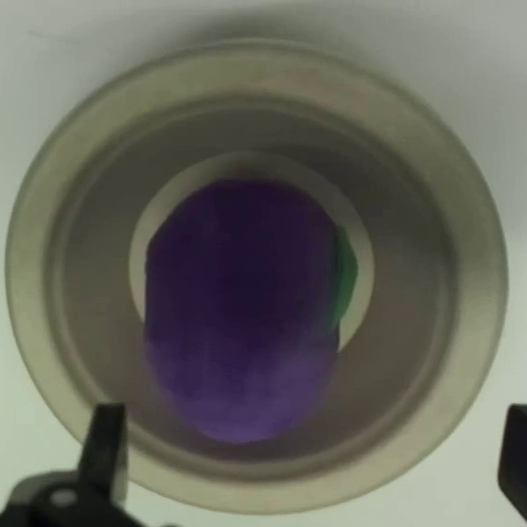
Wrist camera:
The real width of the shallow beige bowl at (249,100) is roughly 16.6 cm.
